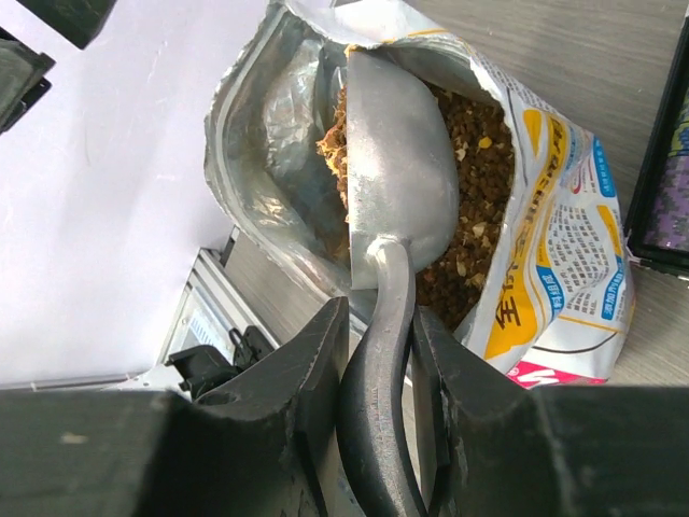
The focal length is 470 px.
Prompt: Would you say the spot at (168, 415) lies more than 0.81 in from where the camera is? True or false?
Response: True

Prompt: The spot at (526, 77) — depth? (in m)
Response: 0.449

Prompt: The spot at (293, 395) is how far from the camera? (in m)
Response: 0.076

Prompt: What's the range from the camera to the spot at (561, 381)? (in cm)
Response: 28.6

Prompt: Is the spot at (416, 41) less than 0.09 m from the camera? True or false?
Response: False

